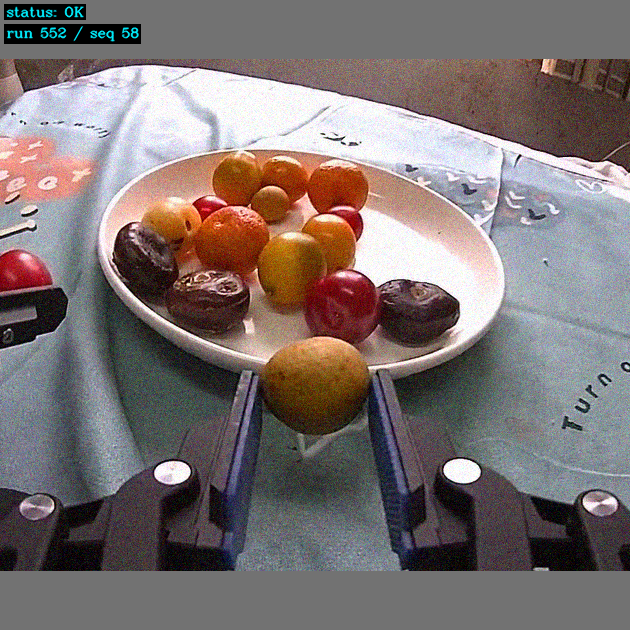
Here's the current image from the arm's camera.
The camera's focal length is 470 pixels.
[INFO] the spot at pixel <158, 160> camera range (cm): 37.8
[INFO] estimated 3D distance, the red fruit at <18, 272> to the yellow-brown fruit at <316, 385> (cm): 12.2
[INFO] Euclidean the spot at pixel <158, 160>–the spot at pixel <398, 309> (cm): 26.5
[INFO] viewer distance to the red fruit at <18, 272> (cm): 14.9
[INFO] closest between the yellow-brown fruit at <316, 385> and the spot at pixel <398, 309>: yellow-brown fruit at <316, 385>
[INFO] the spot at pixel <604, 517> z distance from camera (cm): 6.5
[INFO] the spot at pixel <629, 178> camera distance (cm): 54.5
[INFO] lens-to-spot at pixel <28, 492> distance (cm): 15.7
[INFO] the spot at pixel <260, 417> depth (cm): 11.7
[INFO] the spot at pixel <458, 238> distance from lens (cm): 32.4
